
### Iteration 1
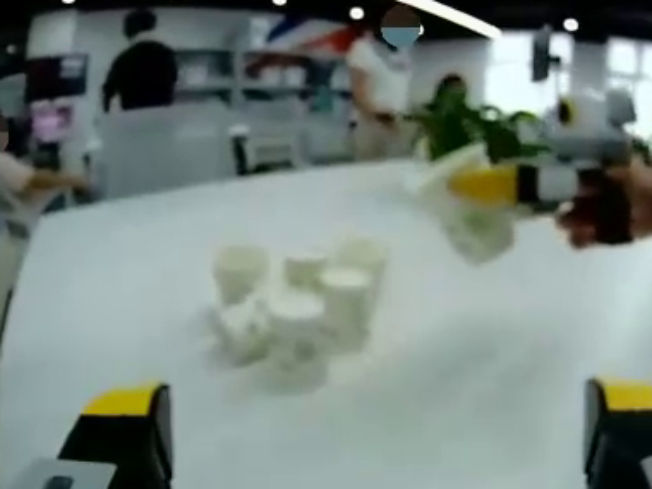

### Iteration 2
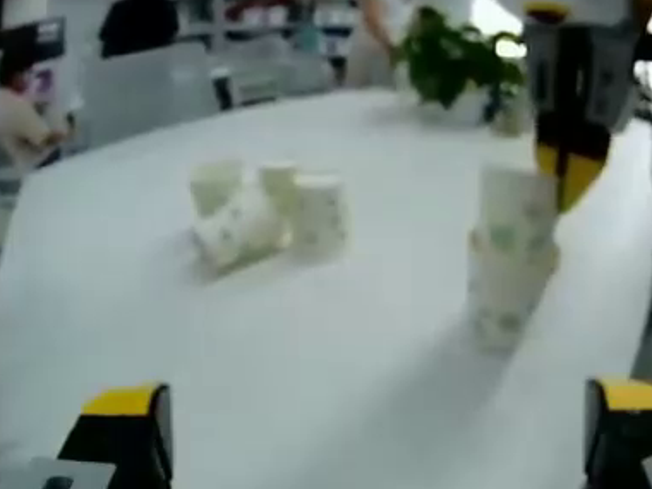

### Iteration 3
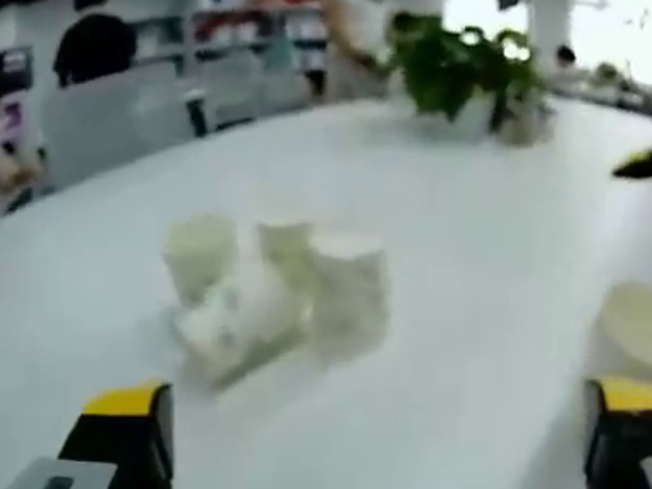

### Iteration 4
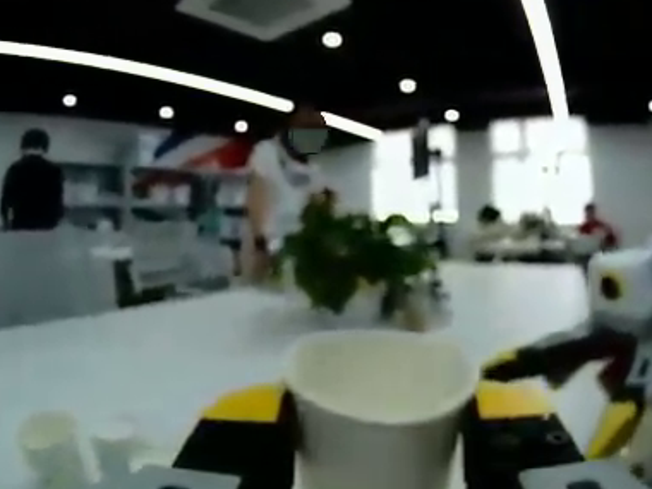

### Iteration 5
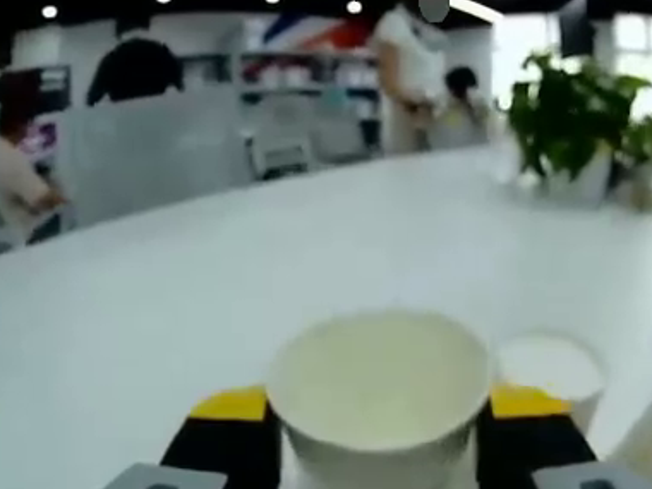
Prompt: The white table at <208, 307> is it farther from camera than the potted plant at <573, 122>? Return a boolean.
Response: False

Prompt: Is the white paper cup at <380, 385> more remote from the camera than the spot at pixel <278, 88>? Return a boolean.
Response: False

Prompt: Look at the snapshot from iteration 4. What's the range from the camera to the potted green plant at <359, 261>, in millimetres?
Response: It's about 799mm away.

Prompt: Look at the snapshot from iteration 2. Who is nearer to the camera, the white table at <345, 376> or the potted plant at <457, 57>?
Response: The white table, by the look of it.

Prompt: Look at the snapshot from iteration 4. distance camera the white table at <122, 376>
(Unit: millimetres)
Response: Somewhere near 557mm.

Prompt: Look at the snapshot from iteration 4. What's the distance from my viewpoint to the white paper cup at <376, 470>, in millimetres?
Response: I'd say 86mm.

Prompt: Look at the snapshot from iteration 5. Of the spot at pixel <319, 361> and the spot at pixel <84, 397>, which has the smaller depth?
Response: The nearer one is the spot at pixel <319, 361>.

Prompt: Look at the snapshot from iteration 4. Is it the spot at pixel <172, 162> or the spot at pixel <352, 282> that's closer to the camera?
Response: The spot at pixel <352, 282> is closer to the camera.

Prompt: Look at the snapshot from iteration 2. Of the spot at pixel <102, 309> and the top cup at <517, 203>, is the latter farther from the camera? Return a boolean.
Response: False

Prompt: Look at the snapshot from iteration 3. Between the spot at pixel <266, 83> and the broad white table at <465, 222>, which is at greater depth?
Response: I think the spot at pixel <266, 83>.

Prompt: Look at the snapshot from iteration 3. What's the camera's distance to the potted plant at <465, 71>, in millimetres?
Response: That's 677mm.

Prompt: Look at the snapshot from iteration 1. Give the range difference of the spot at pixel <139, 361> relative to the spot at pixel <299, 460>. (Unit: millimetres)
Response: Around 100mm, I think.

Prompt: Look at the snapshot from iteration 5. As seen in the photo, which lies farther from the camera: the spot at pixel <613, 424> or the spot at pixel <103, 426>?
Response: The spot at pixel <103, 426> lies farther out.

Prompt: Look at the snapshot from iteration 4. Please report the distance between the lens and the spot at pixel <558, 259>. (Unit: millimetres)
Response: Looks like 2732mm.

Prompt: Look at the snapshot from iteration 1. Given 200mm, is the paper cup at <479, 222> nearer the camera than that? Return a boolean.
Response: False

